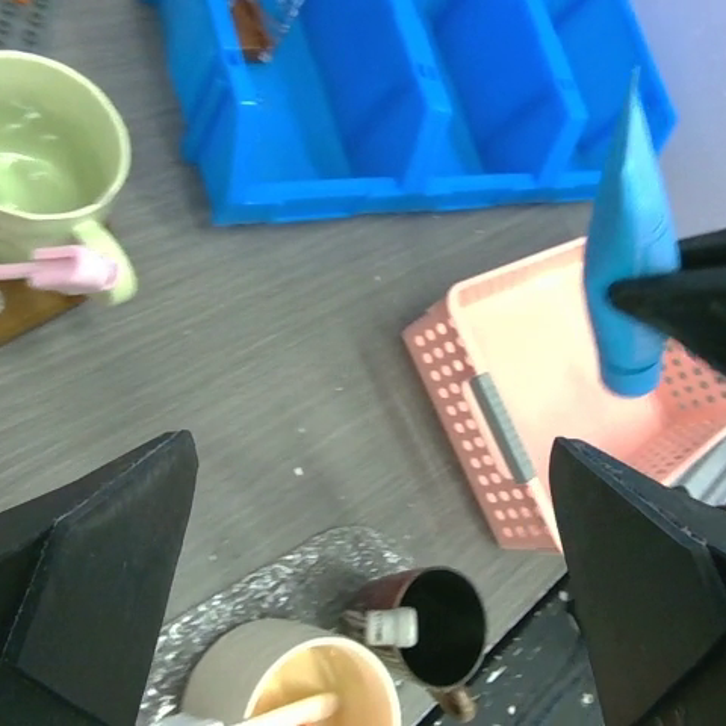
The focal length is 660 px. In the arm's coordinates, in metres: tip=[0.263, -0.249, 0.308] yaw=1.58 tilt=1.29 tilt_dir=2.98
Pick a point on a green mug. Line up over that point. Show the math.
Green mug: at (21, 129)
Where the gripper would land: (123, 550)
Gap right in the image ≈ -0.095 m
Gap up in the image ≈ 0.207 m
Image right, in the arm's axes = (cos(yaw), sin(yaw)) = (cos(1.58), sin(1.58)) = (-0.009, 1.000)
Image up, in the arm's axes = (-sin(yaw), cos(yaw)) = (-1.000, -0.009)
Move = gap right * image right + gap up * image up = -0.095 * (-0.009, 1.000) + 0.207 * (-1.000, -0.009) = (-0.206, -0.097) m
Target = tip + move = (0.263, -0.249) + (-0.206, -0.097) = (0.057, -0.346) m
Distance to move = sqrt((-0.206)^2 + (-0.097)^2) = 0.228 m
Lined up to begin with (within 0.02 m)? 0.228 >= 0.02, so no
